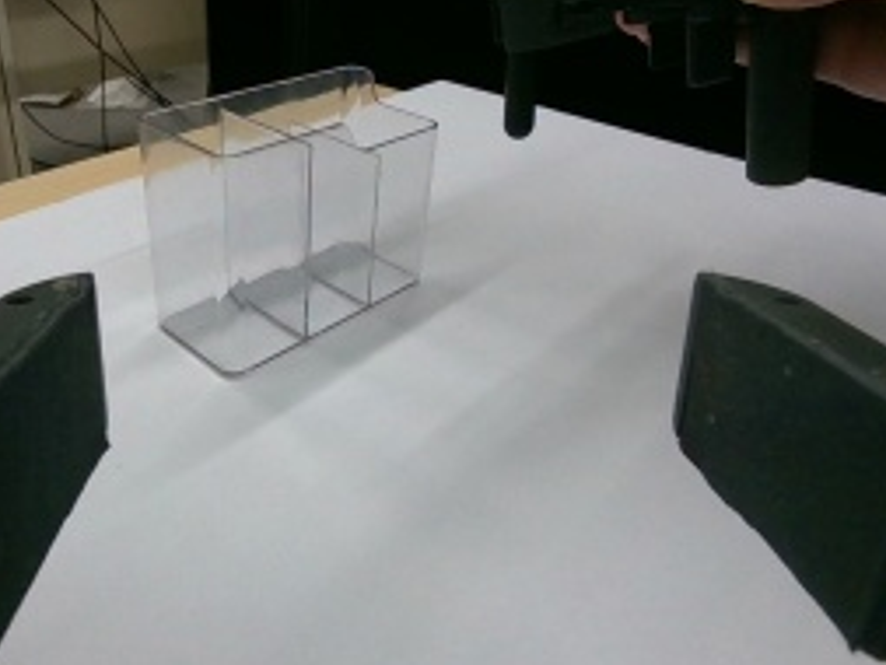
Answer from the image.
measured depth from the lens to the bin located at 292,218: 30.8 cm
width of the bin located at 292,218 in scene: 13.2 cm
